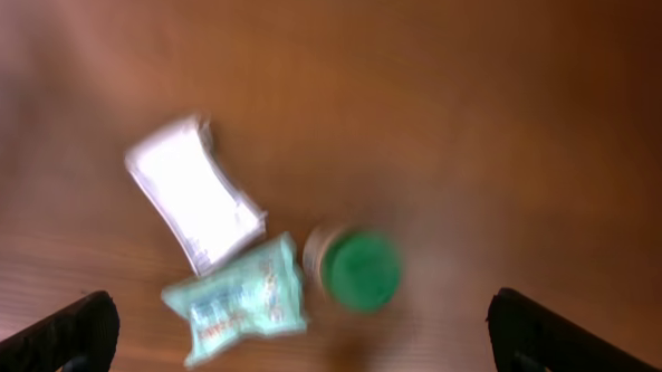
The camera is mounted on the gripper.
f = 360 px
(1) Is the green round cap at pixel 361,270's center x pixel coordinate greater than the green pouch's?
[a] yes [b] no
Solution: a
(2) If a cursor that belongs on the green round cap at pixel 361,270 sat on the green pouch instead, which way would it be off, right or left?
[a] right [b] left
Solution: b
